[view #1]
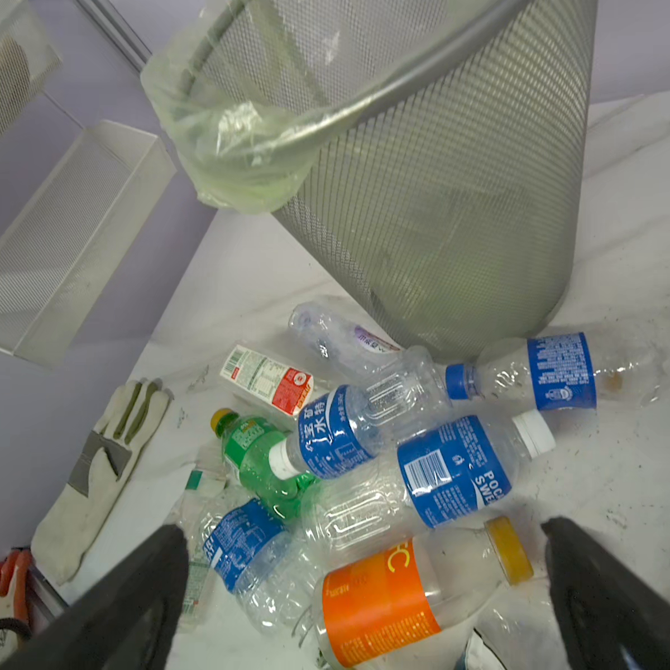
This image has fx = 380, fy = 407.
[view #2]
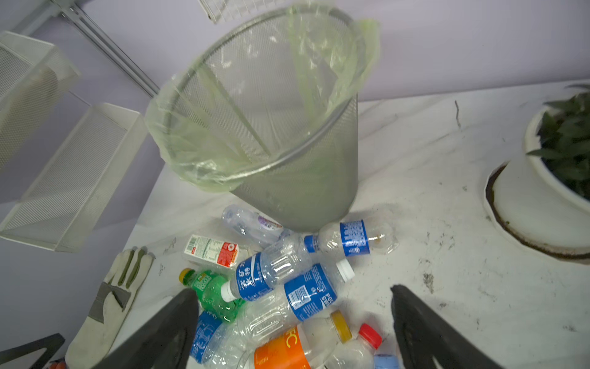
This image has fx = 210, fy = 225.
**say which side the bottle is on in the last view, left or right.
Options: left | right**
left

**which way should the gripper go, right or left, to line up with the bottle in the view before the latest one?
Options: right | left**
right

